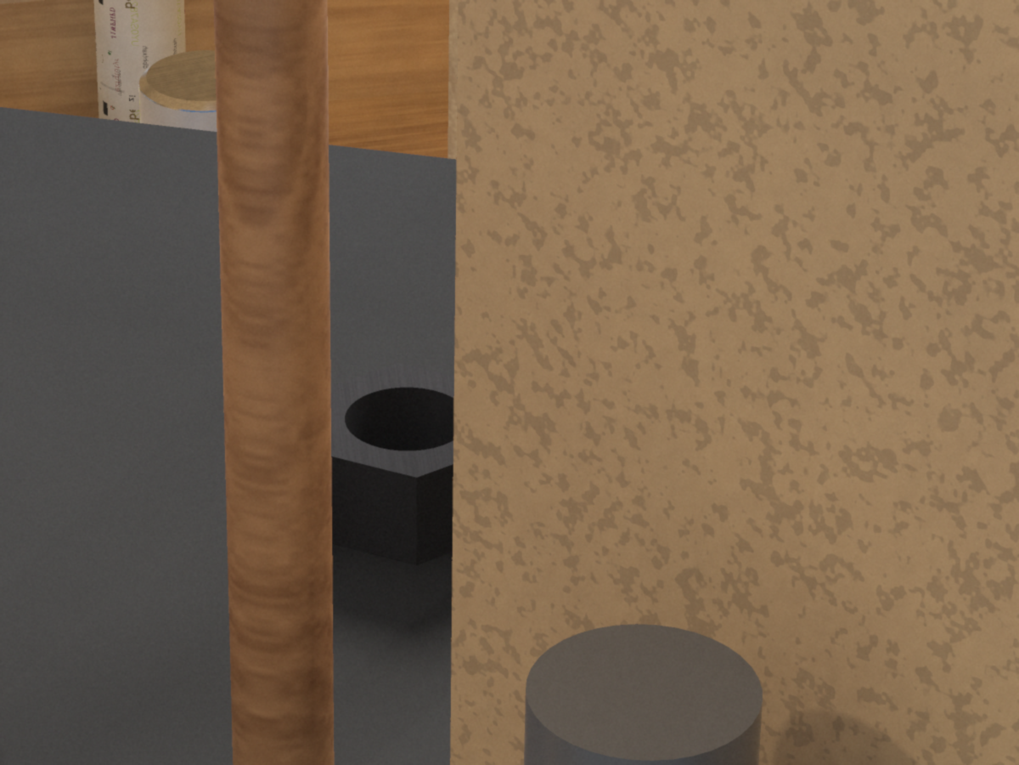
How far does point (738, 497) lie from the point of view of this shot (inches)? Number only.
20.0
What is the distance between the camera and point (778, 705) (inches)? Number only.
20.4
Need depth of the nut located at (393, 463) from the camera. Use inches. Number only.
28.5
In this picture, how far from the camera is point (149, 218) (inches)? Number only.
33.7
